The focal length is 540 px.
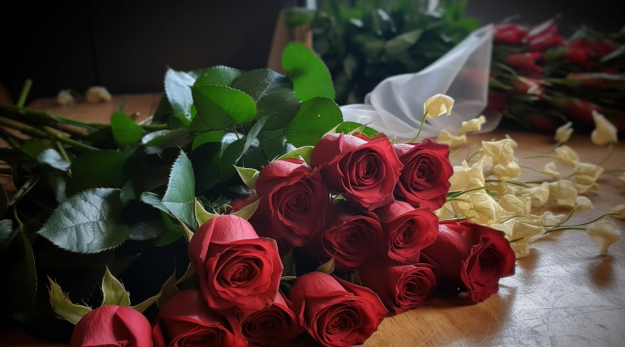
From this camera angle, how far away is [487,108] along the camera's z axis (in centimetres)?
121

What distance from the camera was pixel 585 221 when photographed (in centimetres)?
69

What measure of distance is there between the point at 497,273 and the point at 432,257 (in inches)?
2.3

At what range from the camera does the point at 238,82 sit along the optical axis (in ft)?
1.78

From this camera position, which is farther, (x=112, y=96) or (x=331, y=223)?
(x=112, y=96)

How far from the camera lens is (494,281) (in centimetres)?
48

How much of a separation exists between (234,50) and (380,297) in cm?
171

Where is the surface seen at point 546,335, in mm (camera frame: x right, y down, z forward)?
(187, 130, 435)

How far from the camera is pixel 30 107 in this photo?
1618mm

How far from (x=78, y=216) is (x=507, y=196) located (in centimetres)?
41

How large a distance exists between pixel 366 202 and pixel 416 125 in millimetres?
497

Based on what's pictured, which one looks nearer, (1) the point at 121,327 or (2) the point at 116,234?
(1) the point at 121,327

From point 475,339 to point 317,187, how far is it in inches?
7.0

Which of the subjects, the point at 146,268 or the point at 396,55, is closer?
the point at 146,268

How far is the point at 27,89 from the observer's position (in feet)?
3.59

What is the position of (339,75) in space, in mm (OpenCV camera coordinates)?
(63, -232, 1293)

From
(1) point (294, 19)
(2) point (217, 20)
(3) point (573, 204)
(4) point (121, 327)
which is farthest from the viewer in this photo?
(2) point (217, 20)

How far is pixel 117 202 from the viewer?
452 mm

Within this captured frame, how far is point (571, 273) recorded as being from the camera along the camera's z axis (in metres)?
0.54

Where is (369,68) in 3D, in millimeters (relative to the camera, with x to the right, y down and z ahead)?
(132, -246, 1271)

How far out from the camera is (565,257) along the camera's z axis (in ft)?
1.91

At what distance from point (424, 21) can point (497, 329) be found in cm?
107

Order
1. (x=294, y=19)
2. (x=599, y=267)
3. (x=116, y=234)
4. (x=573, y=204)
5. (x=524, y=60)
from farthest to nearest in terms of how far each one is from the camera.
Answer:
(x=294, y=19) > (x=524, y=60) > (x=573, y=204) > (x=599, y=267) > (x=116, y=234)
